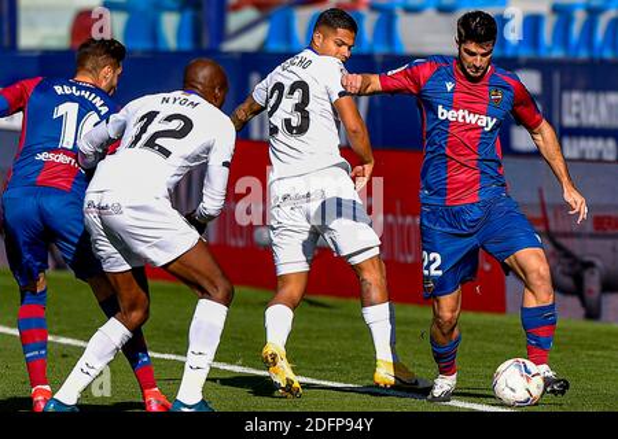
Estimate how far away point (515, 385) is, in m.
10.13
